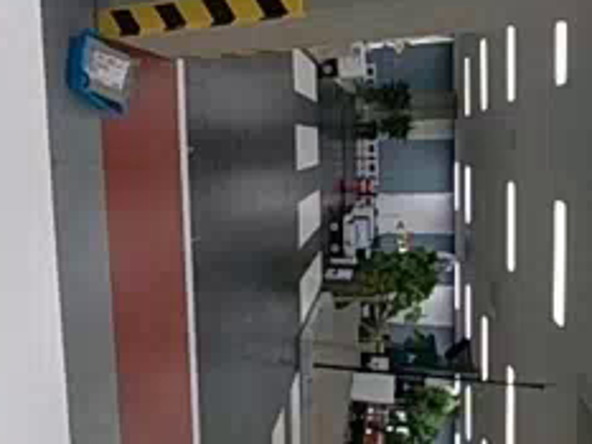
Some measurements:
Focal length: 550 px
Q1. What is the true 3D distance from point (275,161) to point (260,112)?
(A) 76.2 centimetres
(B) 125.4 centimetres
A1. A

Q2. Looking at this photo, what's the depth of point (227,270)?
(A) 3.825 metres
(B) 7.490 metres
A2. A

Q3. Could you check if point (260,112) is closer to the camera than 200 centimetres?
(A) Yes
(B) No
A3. B

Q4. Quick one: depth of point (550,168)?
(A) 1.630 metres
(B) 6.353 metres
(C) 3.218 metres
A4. B

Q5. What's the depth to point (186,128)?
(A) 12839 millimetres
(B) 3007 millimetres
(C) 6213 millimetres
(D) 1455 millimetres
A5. B

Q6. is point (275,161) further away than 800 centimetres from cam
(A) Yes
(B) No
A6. B

